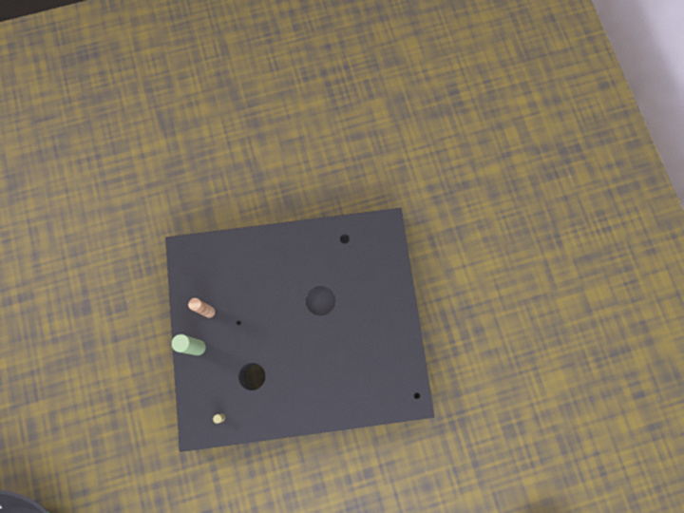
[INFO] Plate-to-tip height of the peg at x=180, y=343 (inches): 2
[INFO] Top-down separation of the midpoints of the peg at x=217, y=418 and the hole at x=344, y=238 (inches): 7
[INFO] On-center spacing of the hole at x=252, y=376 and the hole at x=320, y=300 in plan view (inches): 3
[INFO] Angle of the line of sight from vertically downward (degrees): 12
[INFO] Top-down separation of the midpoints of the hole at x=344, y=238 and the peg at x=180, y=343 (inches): 6
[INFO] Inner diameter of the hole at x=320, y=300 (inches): 1
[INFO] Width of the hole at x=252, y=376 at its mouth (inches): 1
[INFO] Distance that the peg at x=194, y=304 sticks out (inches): 2
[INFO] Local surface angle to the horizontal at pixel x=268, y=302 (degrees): 0
